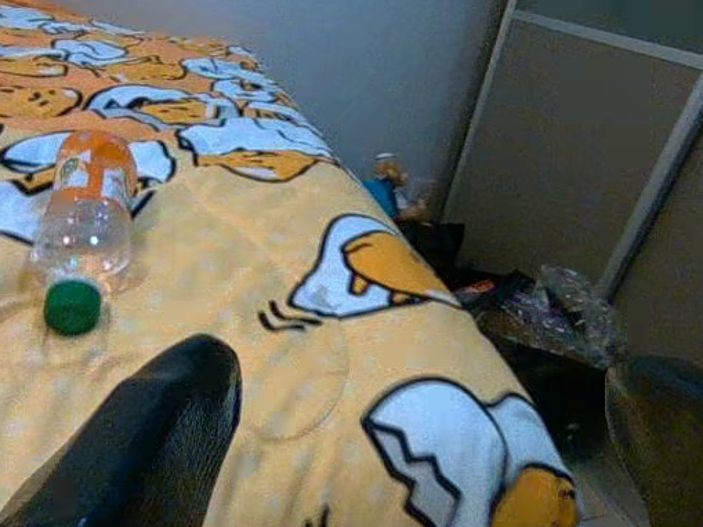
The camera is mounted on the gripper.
> Estimate the distance from the camera to the bottle. Give it in cm.
34.5 centimeters
> The bottle — how wide is it in reality (cm)?
5.6 centimeters
